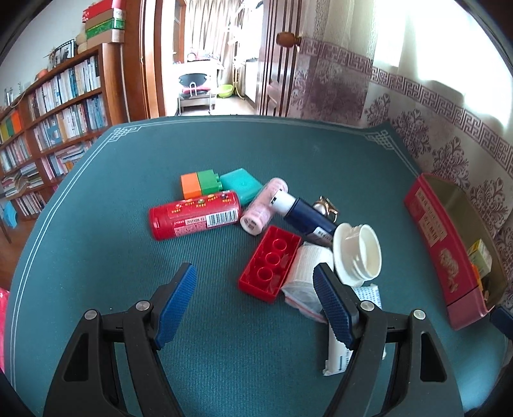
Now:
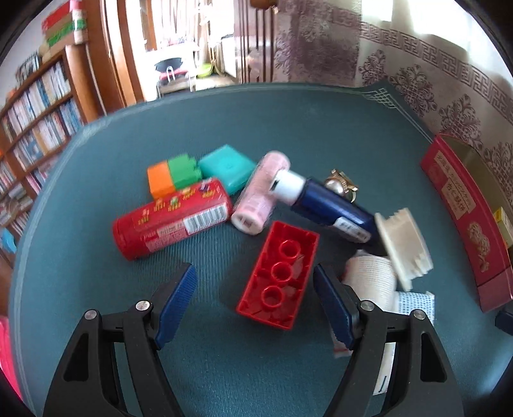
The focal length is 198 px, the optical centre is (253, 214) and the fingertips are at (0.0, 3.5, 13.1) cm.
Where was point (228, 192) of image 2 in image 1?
[240, 202]
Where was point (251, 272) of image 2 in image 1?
[250, 258]
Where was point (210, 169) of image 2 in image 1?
[228, 184]
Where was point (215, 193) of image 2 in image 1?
[232, 201]
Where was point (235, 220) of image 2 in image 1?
[243, 222]
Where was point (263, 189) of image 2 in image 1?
[265, 203]
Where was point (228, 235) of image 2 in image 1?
[235, 233]
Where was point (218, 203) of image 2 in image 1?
[232, 208]
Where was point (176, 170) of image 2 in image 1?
[204, 181]
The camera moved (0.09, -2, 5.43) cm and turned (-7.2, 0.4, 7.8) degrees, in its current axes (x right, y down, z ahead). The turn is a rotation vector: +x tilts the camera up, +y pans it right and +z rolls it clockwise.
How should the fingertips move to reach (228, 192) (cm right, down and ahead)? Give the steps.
Same point in image 1: (240, 202)
Lens distortion: small
Without the rotation = (240, 202) rotated by (7.2, -0.4, -7.8) degrees = (235, 179)
Disparity in y = 179 - 192 = -13 px
Pixels from centre = 179 - 214 = -35 px
Depth = (focal length × move down - pixels from centre × move ahead) / disparity = (198 × (-2) - (-35) × 5.43) / (-13) = (-396 - (-190.05)) / (-13) = -205.95 / (-13) = 15.8 cm
Right of the camera = (x - centre x) × depth / focal length = (228 - 253) × 15.8 / 198 = -2.0 cm
Down from the camera = (y - centre y) × depth / focal length = (192 - 214) × 15.8 / 198 = -1.8 cm
Offset = (right, down, depth) - fingertips = (-2.0, -1.8, 15.8) - (0.0, 3.5, 13.1) = (-2.0, -5.3, 2.7) cm
Between the fingers? no
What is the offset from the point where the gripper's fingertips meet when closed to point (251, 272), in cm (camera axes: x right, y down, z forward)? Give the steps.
Same point in image 1: (250, 258)
Lens distortion: small
Without the rotation = (250, 258) rotated by (7.2, -0.4, -7.8) degrees = (253, 233)
Disparity in y = 233 - 272 = -39 px
Pixels from centre = 233 - 214 = 19 px
Depth = (focal length × move down - pixels from centre × move ahead) / disparity = (198 × (-2) - 19 × 5.43) / (-39) = (-396 - 103.17) / (-39) = -499.17 / (-39) = 12.8 cm
Right of the camera ≈ -0.1 cm
Down from the camera ≈ 3.9 cm
Offset = (right, down, depth) - fingertips = (-0.1, 3.9, 12.8) - (0.0, 3.5, 13.1) = (-0.1, 0.4, -0.3) cm
Between the fingers? yes
